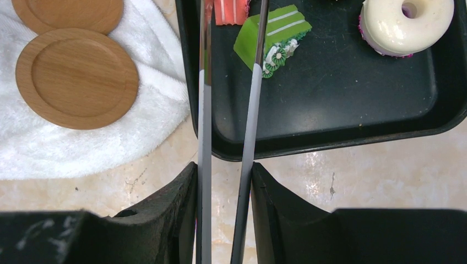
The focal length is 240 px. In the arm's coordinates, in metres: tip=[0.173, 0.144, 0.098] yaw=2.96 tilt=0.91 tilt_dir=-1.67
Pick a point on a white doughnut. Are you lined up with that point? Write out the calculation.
White doughnut: pixel (405, 22)
Spot straight below the gripper: (236, 159)
Offset right in the image ≈ 0.138 m
Offset up in the image ≈ 0.113 m
Image right, in the arm's axes = (cos(yaw), sin(yaw)) = (cos(2.96), sin(2.96)) = (-0.984, 0.181)
Image up, in the arm's axes = (-sin(yaw), cos(yaw)) = (-0.181, -0.984)
Move = offset right * image right + offset up * image up = 0.138 * (-0.984, 0.181) + 0.113 * (-0.181, -0.984) = (-0.156, -0.086) m
Target = tip + move = (0.173, 0.144) + (-0.156, -0.086) = (0.017, 0.058) m
Distance to move = sqrt((-0.156)^2 + (-0.086)^2) = 0.178 m
Lined up (within 0.02 m)? 0.178 >= 0.02, so no
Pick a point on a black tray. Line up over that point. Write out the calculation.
Black tray: pixel (341, 110)
Spot straight below the gripper: (236, 159)
Offset right in the image ≈ 0.098 m
Offset up in the image ≈ 0.046 m
Image right, in the arm's axes = (cos(yaw), sin(yaw)) = (cos(2.96), sin(2.96)) = (-0.984, 0.181)
Image up, in the arm's axes = (-sin(yaw), cos(yaw)) = (-0.181, -0.984)
Move = offset right * image right + offset up * image up = 0.098 * (-0.984, 0.181) + 0.046 * (-0.181, -0.984) = (-0.105, -0.028) m
Target = tip + move = (0.173, 0.144) + (-0.105, -0.028) = (0.068, 0.116) m
Distance to move = sqrt((-0.105)^2 + (-0.028)^2) = 0.109 m
Lined up already (within 0.02 m)? 0.109 >= 0.02, so no
